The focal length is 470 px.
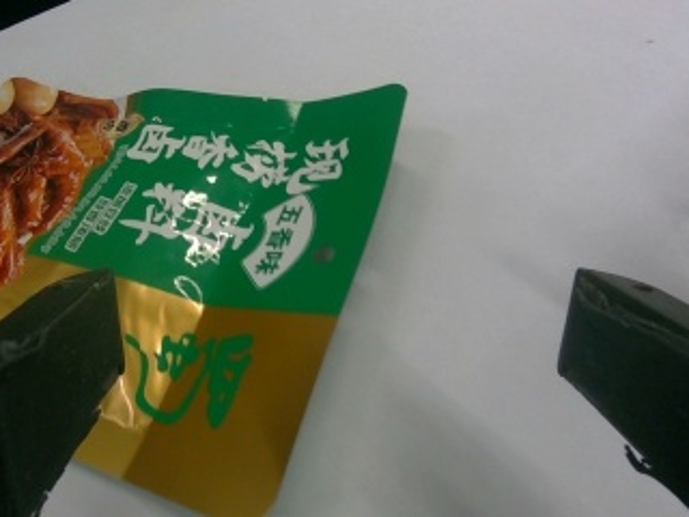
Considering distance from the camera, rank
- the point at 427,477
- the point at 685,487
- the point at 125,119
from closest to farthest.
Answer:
the point at 685,487 → the point at 427,477 → the point at 125,119

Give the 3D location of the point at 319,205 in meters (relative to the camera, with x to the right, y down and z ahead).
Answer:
(-0.009, -0.019, 0.166)

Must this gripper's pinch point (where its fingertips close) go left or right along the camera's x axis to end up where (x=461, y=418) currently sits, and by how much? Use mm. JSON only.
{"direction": "right", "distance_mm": 36}

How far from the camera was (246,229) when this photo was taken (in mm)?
173

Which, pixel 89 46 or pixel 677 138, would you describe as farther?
pixel 89 46

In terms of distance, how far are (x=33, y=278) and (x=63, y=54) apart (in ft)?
0.680

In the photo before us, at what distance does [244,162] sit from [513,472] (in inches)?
5.61

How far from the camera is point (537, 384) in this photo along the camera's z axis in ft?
0.474

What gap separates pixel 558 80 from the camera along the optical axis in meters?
0.230

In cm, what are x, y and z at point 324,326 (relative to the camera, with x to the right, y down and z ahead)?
(-0.6, 1.9, 13.3)

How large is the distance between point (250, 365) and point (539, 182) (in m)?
0.133

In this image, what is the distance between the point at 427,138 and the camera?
0.213m

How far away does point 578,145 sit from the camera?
0.666 feet

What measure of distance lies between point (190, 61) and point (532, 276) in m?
0.228

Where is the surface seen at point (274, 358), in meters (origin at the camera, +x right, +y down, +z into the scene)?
(-0.020, 0.029, 0.133)

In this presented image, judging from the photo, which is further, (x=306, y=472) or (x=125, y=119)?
(x=125, y=119)

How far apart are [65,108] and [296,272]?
0.585 ft

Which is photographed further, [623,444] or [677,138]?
[677,138]

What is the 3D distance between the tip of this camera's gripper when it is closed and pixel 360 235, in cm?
4.1

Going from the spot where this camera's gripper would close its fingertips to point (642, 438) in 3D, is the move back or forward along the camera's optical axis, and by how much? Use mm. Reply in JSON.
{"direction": "back", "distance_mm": 34}

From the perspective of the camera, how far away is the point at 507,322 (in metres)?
0.157

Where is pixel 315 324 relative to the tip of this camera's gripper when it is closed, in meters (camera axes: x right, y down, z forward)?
(-0.006, 0.012, 0.022)

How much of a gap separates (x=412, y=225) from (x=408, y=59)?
0.116m

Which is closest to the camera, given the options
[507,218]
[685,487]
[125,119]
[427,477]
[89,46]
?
[685,487]

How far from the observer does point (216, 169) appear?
0.187 meters

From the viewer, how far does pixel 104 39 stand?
0.302m

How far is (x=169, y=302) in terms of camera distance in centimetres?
15.7
